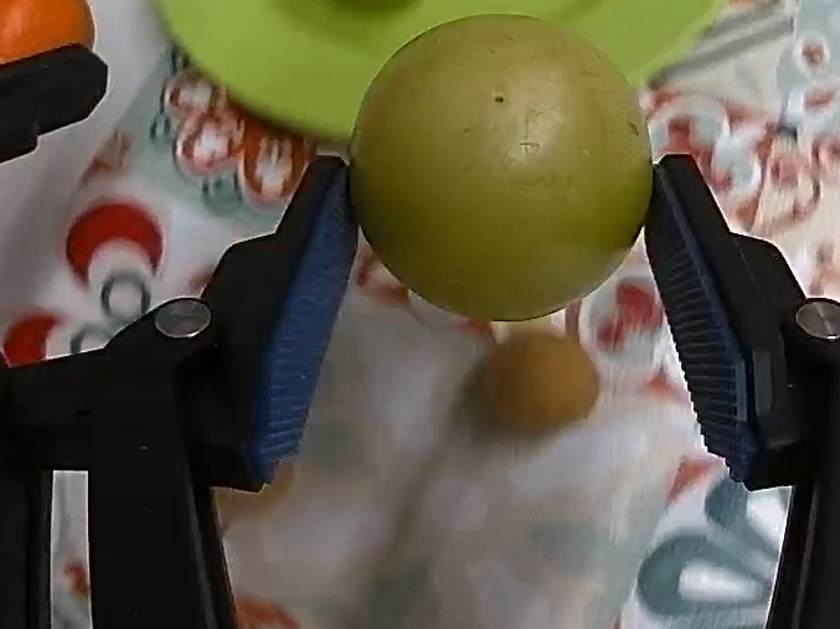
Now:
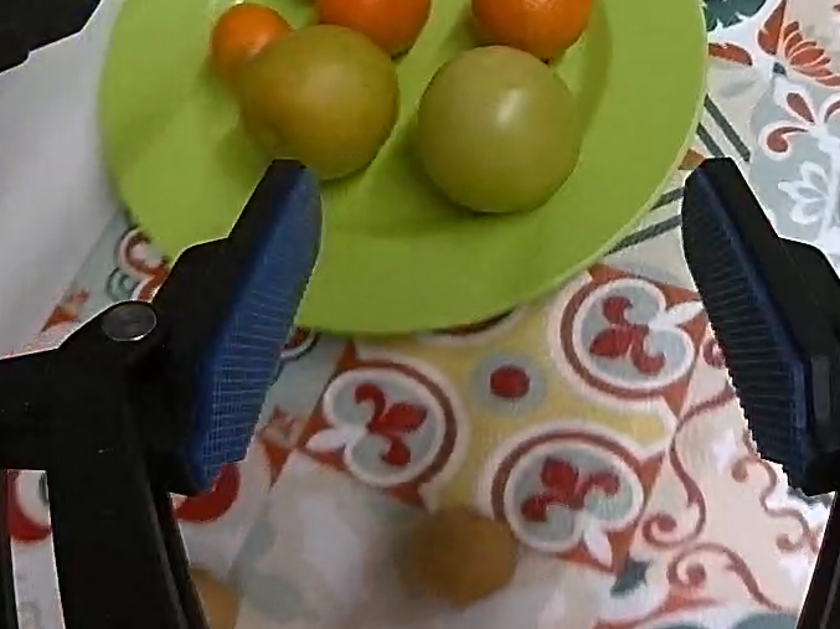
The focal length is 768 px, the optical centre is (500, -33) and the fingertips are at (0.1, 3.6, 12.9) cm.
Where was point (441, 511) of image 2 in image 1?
[512, 341]
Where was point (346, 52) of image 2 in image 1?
out of view
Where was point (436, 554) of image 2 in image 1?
[509, 390]
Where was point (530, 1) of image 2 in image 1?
out of view
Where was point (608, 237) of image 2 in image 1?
[666, 52]
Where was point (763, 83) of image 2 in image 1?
out of view
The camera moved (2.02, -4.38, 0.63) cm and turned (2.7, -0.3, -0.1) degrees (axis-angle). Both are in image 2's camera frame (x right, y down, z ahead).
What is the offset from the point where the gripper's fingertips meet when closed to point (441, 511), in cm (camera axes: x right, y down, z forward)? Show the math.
Match in image 1: (512, 341)
Lens distortion: too large to triangulate
Depth ≈ 16.0 cm
Right of the camera ≈ -1.5 cm
Down from the camera ≈ 13.9 cm
Offset = (right, down, depth) - fingertips = (-1.5, 13.9, 16.0) - (0.1, 3.6, 12.9) = (-1.6, 10.3, 3.1) cm
Between the fingers? no
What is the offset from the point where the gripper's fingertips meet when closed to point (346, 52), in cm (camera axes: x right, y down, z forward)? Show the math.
Match in image 1: out of view, so can't triangulate
Depth ≈ 22.4 cm
Right of the camera = (x - centre x) * depth / focal length = (346 - 500) * 22.4 / 768 = -4.5 cm
Down from the camera = (y - centre y) * depth / focal length = (52 - (-33)) * 22.4 / 768 = 2.5 cm
Offset = (right, down, depth) - fingertips = (-4.5, 2.5, 22.4) - (0.1, 3.6, 12.9) = (-4.6, -1.1, 9.5) cm
Between the fingers? no
